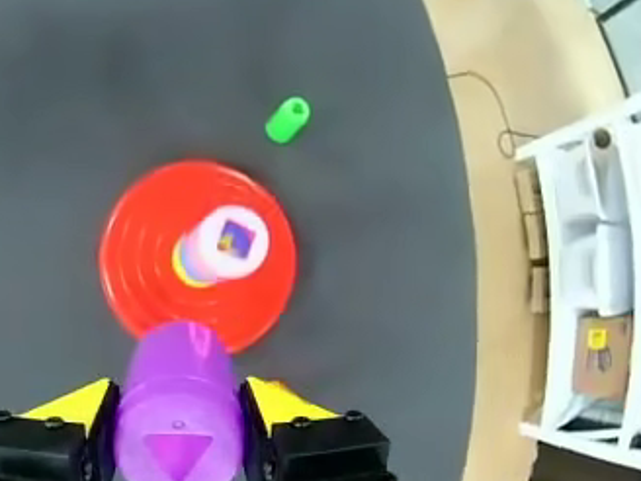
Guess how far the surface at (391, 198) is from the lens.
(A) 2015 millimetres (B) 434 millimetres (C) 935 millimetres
(B)
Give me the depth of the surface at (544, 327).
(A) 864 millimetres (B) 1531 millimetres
(B)
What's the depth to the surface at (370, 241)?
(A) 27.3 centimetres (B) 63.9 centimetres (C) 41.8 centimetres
(C)
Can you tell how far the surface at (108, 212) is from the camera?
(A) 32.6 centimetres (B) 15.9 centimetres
(A)
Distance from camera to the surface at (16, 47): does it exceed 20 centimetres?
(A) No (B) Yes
(B)
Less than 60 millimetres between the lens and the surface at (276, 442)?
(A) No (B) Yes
(A)
